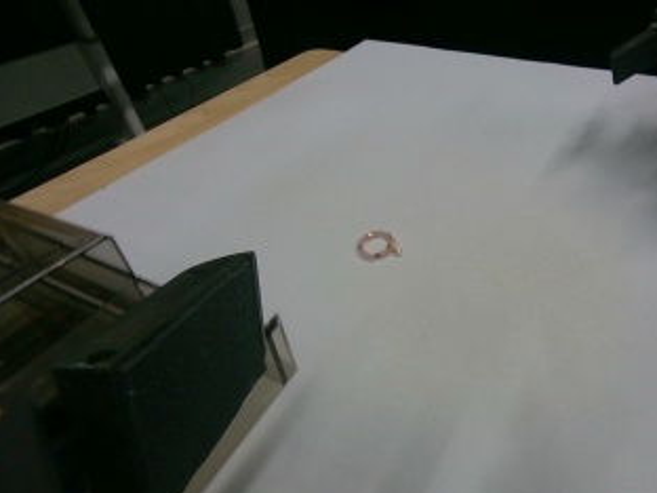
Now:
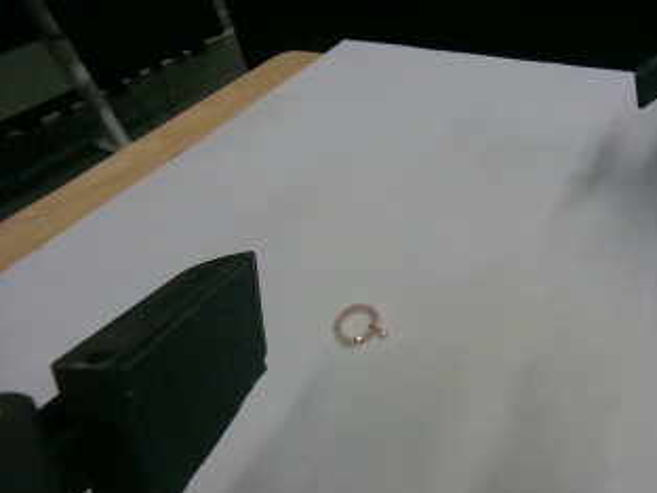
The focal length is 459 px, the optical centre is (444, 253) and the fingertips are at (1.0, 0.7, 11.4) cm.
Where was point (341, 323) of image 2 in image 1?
[363, 244]
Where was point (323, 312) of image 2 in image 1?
[347, 237]
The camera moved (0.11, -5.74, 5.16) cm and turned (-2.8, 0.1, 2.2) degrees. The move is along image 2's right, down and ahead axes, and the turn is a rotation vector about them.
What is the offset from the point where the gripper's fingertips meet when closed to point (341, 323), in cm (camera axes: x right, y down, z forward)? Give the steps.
Same point in image 1: (363, 244)
Lens distortion: small
Corrected for the turn = (363, 244) rotated by (2.8, -0.1, -2.2) degrees = (361, 225)
Shift in y = 225 - 323 = -98 px
Pixels from centre = 225 - 253 = -28 px
Depth = (focal length · move down - pixels from centre · move ahead) / shift = (459 · (-5.74) - (-28) · 5.16) / (-98) = (-2634.66 - (-144.48)) / (-98) = -2490.18 / (-98) = 25.4 cm
Right of the camera = (x - centre x) · depth / focal length = (341 - 444) · 25.4 / 459 = -5.7 cm
Down from the camera = (y - centre y) · depth / focal length = (323 - 253) · 25.4 / 459 = 3.9 cm
Offset = (right, down, depth) - fingertips = (-5.7, 3.9, 25.4) - (1.0, 0.7, 11.4) = (-6.7, 3.2, 14.0) cm
Would closing now pinch that exact spot? no
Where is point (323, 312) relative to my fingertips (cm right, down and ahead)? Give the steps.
Same point in image 1: (347, 237)
Lens distortion: small
Corrected for the turn = (347, 237) rotated by (2.8, -0.1, -2.2) degrees = (345, 218)
Shift in y = 218 - 312 = -94 px
Pixels from centre = 218 - 253 = -35 px
Depth = (focal length · move down - pixels from centre · move ahead) / shift = (459 · (-5.74) - (-35) · 5.16) / (-94) = (-2634.66 - (-180.6)) / (-94) = -2454.06 / (-94) = 26.1 cm
Right of the camera = (x - centre x) · depth / focal length = (323 - 444) · 26.1 / 459 = -6.9 cm
Down from the camera = (y - centre y) · depth / focal length = (312 - 253) · 26.1 / 459 = 3.4 cm
Offset = (right, down, depth) - fingertips = (-6.9, 3.4, 26.1) - (1.0, 0.7, 11.4) = (-7.9, 2.7, 14.7) cm
Would closing now pinch that exact spot? no
